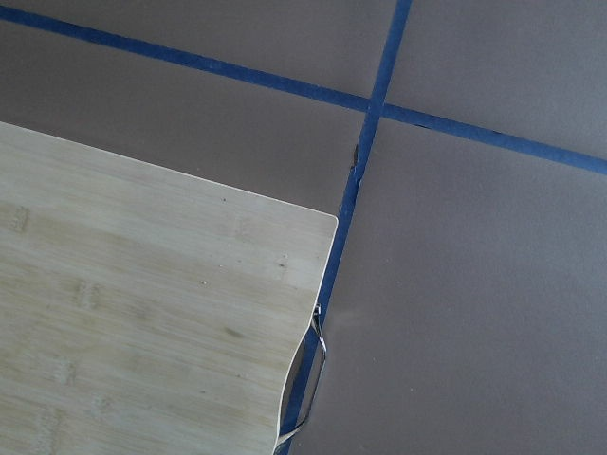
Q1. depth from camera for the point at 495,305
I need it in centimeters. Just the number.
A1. 32.0

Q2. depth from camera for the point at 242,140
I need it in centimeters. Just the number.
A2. 32.2

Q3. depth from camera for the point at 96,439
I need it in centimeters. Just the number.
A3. 31.6

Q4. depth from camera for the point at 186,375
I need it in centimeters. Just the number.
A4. 31.5

